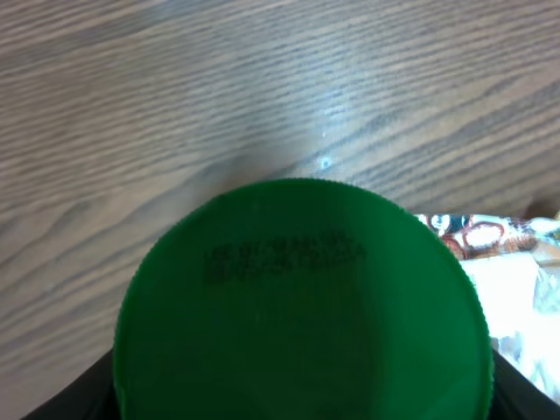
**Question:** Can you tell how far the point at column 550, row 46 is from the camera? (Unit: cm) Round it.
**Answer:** 21

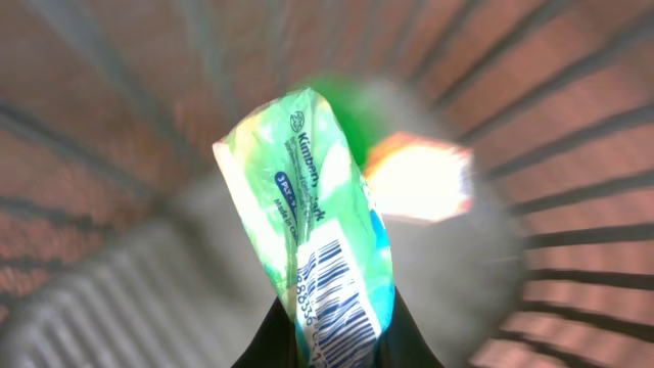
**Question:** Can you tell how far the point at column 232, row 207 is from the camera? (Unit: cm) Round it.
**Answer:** 25

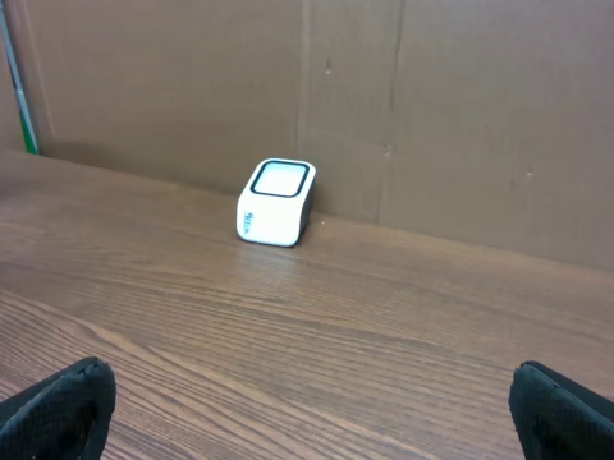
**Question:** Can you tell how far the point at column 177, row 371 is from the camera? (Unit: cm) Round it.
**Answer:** 35

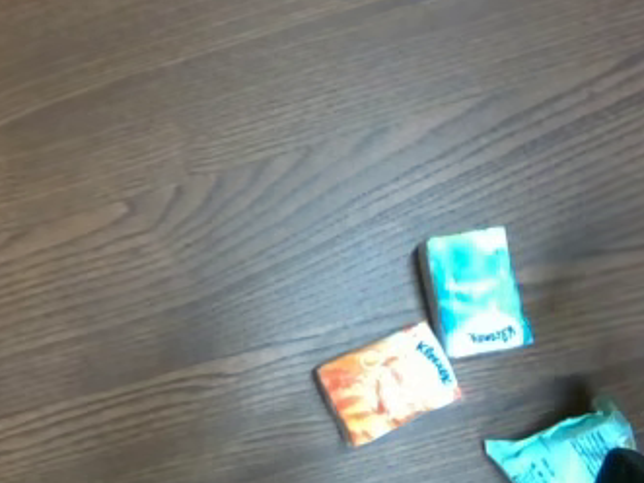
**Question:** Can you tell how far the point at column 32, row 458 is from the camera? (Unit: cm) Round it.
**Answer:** 39

